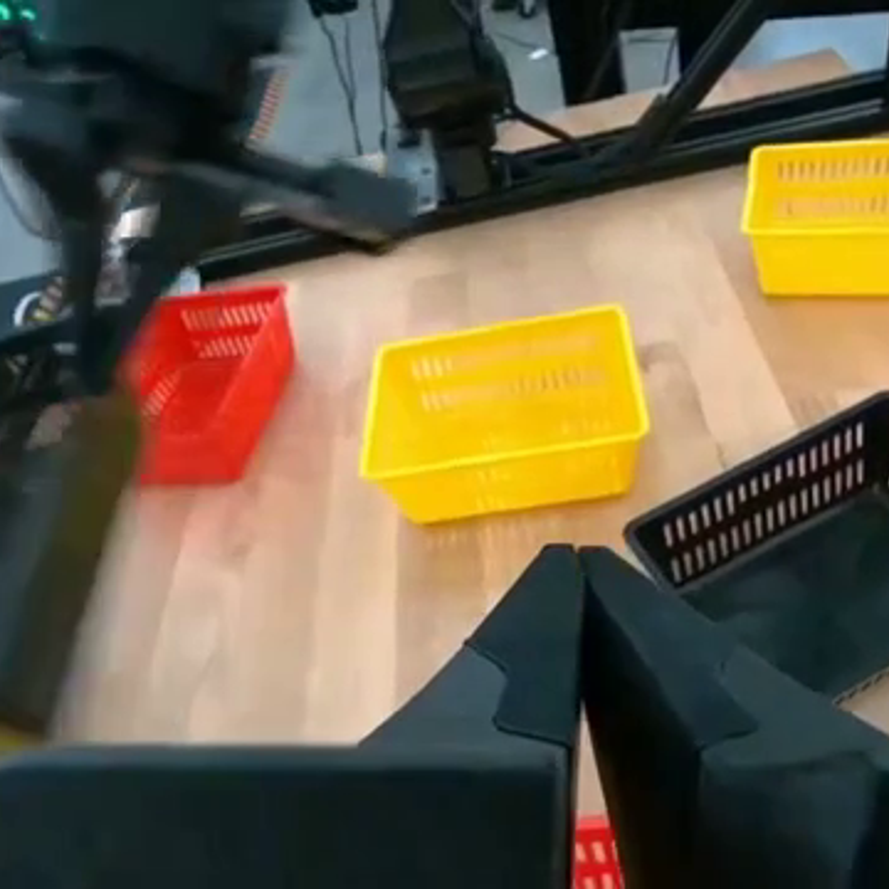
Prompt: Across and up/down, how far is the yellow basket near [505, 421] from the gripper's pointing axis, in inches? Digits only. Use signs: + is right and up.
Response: -0.4, -3.9

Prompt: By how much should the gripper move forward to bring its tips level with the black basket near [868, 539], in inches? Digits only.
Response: 10.3

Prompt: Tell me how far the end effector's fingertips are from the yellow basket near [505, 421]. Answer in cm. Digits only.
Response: 39.6

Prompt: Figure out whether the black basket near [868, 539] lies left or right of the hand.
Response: right

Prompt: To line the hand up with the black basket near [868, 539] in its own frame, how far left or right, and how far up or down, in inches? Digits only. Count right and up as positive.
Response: 6.7, -4.7

